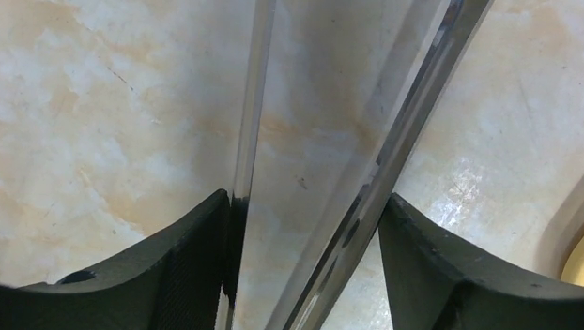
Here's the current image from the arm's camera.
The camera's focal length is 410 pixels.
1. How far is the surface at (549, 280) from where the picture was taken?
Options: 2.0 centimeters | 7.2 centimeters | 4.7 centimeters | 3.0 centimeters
7.2 centimeters
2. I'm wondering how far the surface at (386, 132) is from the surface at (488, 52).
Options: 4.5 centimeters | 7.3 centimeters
4.5 centimeters
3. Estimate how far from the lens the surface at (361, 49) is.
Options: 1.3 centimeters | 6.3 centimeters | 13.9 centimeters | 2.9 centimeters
13.9 centimeters
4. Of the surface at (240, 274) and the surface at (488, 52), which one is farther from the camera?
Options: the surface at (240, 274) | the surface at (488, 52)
the surface at (240, 274)
